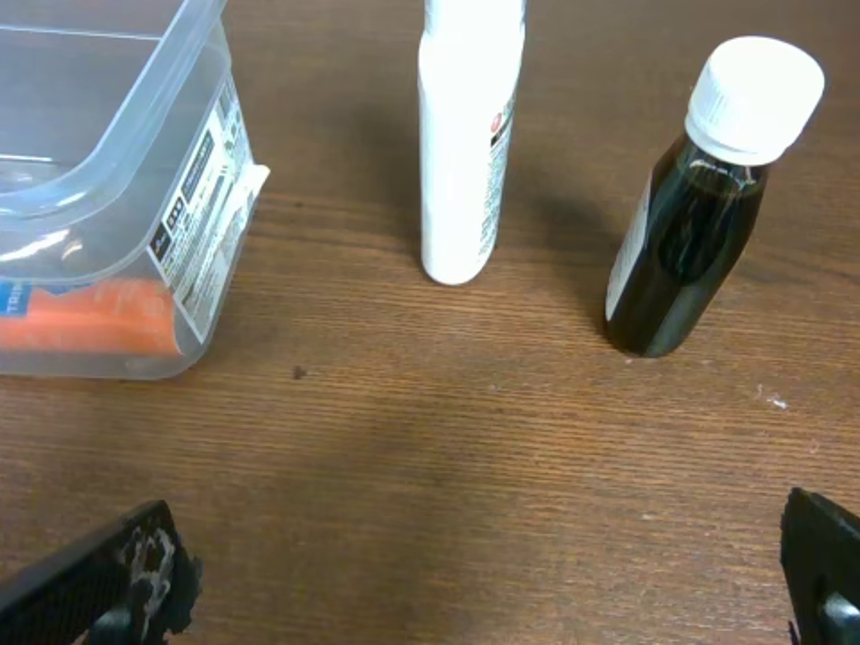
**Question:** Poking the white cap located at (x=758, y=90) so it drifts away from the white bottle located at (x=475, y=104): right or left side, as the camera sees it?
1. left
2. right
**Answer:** 1

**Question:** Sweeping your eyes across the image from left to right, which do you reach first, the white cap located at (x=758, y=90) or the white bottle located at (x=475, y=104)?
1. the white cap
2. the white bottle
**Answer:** 2

